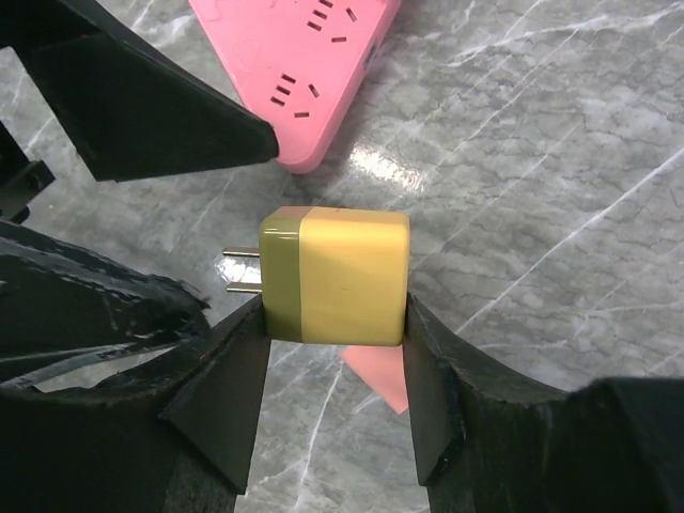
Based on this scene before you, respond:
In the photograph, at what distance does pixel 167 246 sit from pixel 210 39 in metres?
0.12

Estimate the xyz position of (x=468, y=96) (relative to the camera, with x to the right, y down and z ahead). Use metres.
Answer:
(0.064, -0.085, 0.226)

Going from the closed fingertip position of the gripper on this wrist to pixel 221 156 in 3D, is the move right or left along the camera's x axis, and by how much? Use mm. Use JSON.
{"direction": "left", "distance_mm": 42}

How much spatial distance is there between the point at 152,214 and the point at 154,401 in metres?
0.23

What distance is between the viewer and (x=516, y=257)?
0.22 meters

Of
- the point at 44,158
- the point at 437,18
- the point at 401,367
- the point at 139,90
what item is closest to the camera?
the point at 139,90

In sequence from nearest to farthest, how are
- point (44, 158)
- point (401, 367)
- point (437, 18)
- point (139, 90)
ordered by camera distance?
point (139, 90)
point (401, 367)
point (437, 18)
point (44, 158)

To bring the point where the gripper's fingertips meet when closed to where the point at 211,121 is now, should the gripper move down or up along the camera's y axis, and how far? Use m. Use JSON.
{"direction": "up", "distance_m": 0.065}

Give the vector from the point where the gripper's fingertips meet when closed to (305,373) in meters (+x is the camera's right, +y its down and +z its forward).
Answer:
(-0.021, 0.051, 0.096)

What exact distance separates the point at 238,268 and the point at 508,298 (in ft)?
0.51

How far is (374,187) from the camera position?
237mm

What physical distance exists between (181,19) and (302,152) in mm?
139

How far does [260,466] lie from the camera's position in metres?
0.25

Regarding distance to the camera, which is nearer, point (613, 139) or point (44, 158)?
point (613, 139)

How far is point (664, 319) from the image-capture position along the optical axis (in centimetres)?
20.5

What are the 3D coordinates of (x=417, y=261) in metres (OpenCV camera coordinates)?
(0.037, 0.004, 0.231)

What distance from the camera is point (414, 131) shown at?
0.763ft

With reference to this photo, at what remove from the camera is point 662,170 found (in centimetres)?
20.6

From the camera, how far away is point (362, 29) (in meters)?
0.21

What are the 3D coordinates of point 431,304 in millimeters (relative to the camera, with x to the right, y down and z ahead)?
(44, 27, 229)

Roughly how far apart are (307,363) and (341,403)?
3.0cm

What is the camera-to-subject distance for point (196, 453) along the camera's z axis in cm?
8.1

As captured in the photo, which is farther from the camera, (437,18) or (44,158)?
(44,158)

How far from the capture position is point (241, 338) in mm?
108

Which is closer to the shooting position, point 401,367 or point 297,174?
point 401,367

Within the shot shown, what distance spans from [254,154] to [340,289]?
6.4 centimetres

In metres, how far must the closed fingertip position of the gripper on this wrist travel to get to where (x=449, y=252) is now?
0.10
